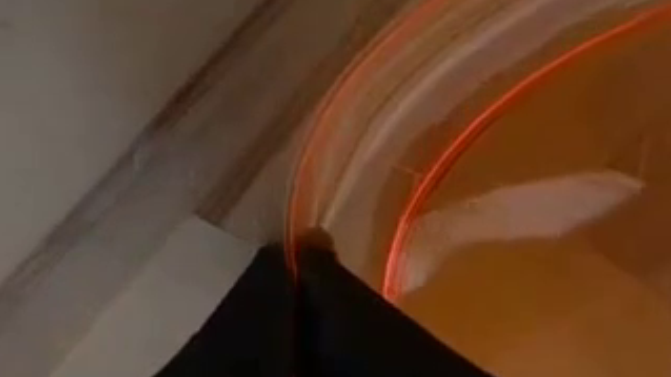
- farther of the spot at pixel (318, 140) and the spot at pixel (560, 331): the spot at pixel (560, 331)
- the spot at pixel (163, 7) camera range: 73 millimeters
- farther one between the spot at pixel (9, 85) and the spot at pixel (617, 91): the spot at pixel (617, 91)
